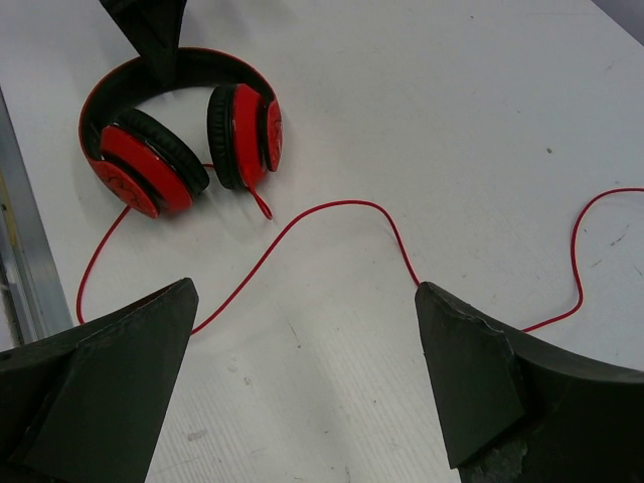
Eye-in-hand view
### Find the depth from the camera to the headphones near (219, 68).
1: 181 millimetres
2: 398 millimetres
2

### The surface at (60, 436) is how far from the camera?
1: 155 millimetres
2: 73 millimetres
2

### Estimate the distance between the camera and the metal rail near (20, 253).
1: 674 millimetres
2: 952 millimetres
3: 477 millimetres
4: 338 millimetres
4

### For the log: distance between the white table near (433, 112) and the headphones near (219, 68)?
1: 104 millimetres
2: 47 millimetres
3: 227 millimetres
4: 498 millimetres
3

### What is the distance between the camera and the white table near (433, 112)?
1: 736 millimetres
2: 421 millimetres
2

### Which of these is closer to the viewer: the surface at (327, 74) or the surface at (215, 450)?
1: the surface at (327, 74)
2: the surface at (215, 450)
2

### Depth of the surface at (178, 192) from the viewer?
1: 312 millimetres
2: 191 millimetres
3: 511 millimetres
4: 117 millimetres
1

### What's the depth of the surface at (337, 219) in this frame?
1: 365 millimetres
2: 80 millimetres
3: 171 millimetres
1

